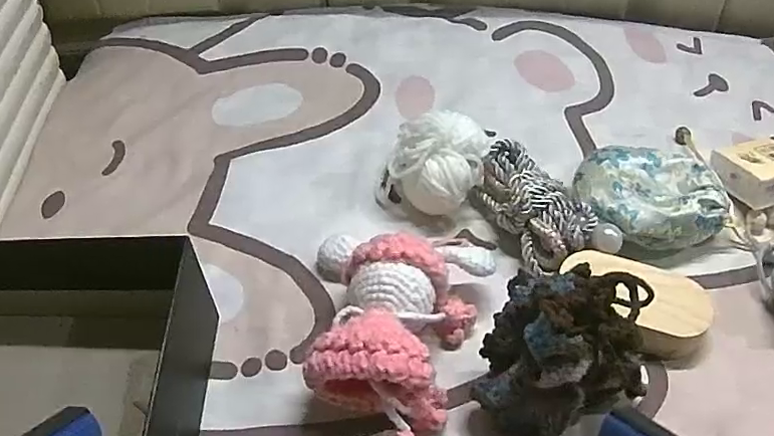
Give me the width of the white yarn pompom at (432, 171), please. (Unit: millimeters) ~53 millimetres
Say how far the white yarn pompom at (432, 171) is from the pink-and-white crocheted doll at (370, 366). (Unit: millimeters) ~136 millimetres
